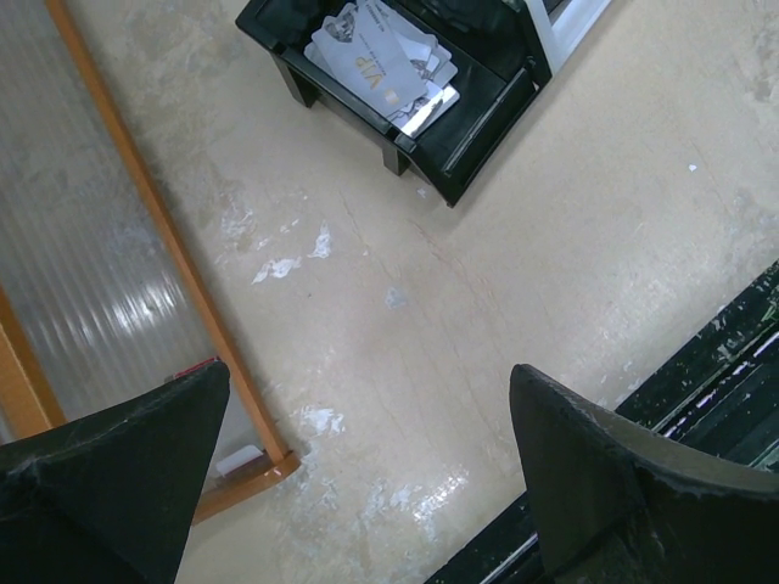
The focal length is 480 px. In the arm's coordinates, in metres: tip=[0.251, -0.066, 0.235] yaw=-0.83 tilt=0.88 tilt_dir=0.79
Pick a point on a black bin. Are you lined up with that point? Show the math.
Black bin: at (493, 43)
Going straight down, the gripper lands at: (399, 341)
Offset right in the picture ~ 0.068 m
Offset up in the picture ~ 0.215 m
Picture right, in the arm's axes = (cos(yaw), sin(yaw)) = (cos(-0.83), sin(-0.83)) = (0.675, -0.738)
Picture up, in the arm's axes = (-sin(yaw), cos(yaw)) = (0.738, 0.675)
Move = offset right * picture right + offset up * picture up = 0.068 * (0.675, -0.738) + 0.215 * (0.738, 0.675) = (0.205, 0.095) m
Goal = tip + move = (0.251, -0.066) + (0.205, 0.095) = (0.456, 0.029) m
Distance to move = sqrt(0.205**2 + 0.095**2) = 0.226 m
Lined up (within 0.02 m)? 0.226 >= 0.02, so no
